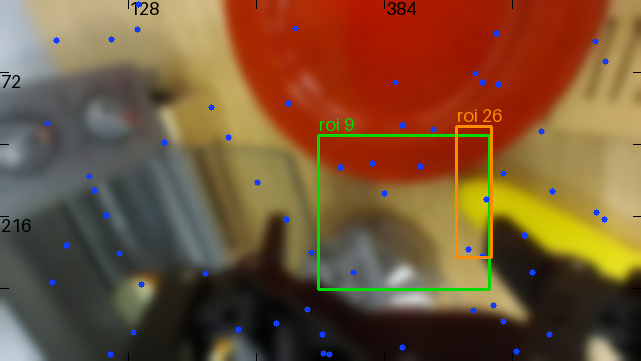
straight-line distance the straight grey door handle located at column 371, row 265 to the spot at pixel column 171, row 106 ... 23.5cm
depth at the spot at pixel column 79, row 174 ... 28.8cm
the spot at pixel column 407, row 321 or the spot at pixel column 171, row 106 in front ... the spot at pixel column 407, row 321
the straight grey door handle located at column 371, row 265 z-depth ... 28.7cm
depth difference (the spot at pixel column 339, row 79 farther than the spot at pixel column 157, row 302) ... 21.3cm
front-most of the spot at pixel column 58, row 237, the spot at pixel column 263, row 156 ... the spot at pixel column 263, row 156
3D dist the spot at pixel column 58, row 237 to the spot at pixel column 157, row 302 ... 51.8cm
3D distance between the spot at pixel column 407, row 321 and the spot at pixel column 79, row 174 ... 29.2cm
